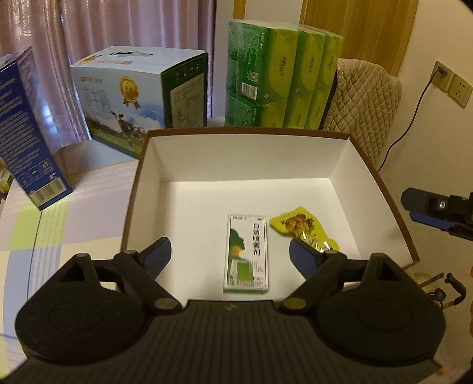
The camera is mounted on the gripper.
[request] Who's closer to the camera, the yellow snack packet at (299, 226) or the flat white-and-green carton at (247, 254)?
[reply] the flat white-and-green carton
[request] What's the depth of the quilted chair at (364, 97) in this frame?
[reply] 21.6 inches
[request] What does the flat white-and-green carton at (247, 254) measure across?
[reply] 2.2 inches
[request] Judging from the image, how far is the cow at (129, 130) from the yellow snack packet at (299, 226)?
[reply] 13.3 inches
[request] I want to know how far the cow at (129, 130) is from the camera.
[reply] 14.4 inches
